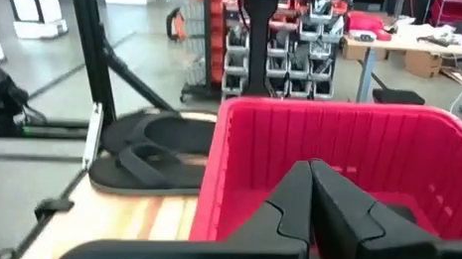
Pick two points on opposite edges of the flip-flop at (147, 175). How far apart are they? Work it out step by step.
Physical size ≈ 10.7 cm
Endpoints: (147, 144), (147, 194)
Apparent size = 194 - 144 = 50 px
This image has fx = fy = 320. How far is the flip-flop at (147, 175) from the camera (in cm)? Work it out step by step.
Distance = focal length * physical size / apparent size = 320 * 10.7 / 50 = 68.5 cm
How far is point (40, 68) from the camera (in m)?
3.227
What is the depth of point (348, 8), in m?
2.220
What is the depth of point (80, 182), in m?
0.658
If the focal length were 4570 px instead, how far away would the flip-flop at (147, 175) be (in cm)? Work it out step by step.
Distance = focal length * physical size / apparent size = 4570 * 10.7 / 50 = 978.0 cm
